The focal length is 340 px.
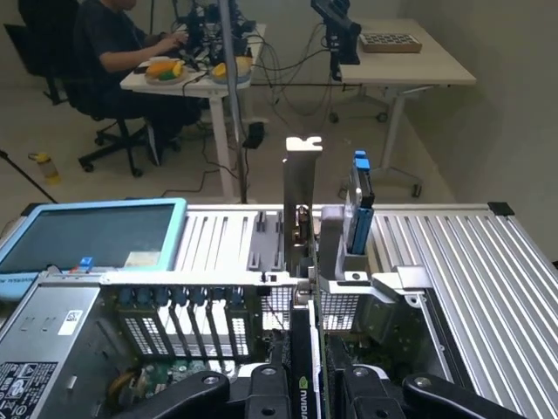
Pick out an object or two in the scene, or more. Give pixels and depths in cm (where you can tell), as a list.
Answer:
- blue-rimmed tray [87,232]: 61.1 cm
- gpu [301,196]
- person [113,51]: 178.4 cm

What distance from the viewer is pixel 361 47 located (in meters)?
1.88

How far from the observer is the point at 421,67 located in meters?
1.65

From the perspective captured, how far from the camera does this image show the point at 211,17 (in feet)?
7.08

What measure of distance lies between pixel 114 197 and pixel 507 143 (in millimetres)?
2145

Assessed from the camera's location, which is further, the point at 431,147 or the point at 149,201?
the point at 431,147

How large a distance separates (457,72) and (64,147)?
2.67 m

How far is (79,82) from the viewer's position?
74.36 inches

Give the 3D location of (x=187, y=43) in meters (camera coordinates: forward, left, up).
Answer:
(1.692, 0.454, 0.846)

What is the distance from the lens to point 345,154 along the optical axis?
2.44 metres

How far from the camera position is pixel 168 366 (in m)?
0.44

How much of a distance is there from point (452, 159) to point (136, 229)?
78.59 inches

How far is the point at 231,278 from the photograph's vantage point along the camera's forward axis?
1.170 feet

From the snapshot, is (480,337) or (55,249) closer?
(480,337)

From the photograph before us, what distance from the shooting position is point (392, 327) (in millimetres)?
380

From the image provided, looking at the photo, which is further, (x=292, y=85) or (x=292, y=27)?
(x=292, y=85)

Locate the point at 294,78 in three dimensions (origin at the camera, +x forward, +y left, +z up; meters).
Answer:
(3.264, -0.151, 1.284)

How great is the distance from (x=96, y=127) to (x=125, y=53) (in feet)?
4.37
